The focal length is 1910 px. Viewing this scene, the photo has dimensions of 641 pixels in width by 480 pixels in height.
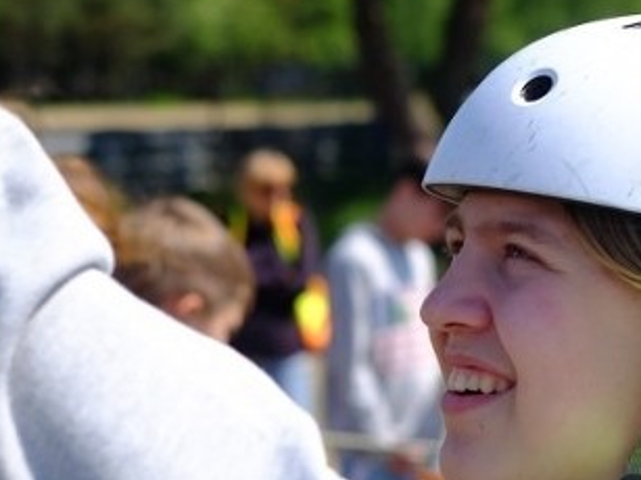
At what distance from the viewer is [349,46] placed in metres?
76.2

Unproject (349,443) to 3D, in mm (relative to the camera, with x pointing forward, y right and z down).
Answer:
(7213, 110, 771)

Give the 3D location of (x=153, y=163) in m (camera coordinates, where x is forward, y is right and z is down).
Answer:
(30.56, -2.68, -1.22)

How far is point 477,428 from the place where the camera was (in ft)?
4.97

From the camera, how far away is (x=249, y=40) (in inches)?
2895

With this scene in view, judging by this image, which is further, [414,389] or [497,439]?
[414,389]

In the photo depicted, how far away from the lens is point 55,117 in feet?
198

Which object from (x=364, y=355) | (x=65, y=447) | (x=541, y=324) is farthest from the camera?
(x=364, y=355)

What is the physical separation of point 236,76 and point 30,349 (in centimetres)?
7277

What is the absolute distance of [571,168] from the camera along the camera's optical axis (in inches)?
60.6

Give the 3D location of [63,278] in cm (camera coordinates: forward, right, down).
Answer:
(112, -15, 2)

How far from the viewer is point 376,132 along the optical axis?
110ft

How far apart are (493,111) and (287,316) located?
683cm

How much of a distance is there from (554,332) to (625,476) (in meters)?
0.13

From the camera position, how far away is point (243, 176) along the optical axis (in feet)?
29.8

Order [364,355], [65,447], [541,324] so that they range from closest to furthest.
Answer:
[65,447]
[541,324]
[364,355]

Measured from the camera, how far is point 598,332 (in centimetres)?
150

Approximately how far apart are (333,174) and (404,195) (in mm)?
25362

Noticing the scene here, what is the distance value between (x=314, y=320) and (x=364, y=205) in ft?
65.6

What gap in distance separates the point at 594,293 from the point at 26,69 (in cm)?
7186

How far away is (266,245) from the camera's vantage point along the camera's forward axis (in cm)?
877

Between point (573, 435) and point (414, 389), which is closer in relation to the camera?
point (573, 435)

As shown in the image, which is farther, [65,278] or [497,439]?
[497,439]
